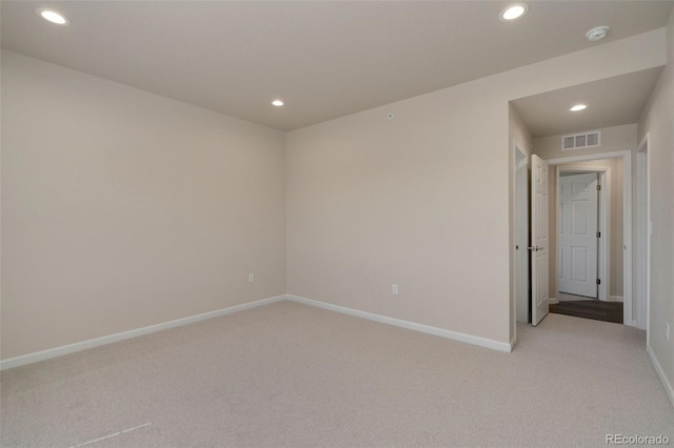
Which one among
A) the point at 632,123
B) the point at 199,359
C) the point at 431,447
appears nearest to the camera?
the point at 431,447

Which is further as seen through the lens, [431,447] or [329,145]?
[329,145]

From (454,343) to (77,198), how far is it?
4017 mm

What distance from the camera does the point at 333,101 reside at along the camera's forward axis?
3971 mm

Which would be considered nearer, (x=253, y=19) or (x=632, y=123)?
(x=253, y=19)

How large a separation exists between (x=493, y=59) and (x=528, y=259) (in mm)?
2485

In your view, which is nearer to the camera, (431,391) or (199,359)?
(431,391)

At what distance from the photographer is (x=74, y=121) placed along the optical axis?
3189 mm

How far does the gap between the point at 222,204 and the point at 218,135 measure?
921 mm

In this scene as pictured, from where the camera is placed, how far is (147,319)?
372 centimetres

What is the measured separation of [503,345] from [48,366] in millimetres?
4123

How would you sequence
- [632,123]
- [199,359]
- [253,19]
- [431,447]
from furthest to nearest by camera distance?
[632,123]
[199,359]
[253,19]
[431,447]

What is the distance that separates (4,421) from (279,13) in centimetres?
318

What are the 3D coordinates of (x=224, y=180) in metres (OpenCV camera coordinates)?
(-1.51, -0.59, 4.47)

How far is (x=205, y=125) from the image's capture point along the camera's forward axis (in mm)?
4262

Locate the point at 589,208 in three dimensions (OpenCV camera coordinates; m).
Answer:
(4.23, -0.26, 5.57)

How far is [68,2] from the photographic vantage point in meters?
2.20

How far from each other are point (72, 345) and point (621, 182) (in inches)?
294

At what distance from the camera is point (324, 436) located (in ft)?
6.40

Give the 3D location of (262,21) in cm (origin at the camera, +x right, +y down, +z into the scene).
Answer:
(-53, -146, 239)

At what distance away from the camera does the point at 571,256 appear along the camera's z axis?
5.80m

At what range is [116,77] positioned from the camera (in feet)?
10.9

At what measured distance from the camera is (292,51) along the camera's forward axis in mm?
2807
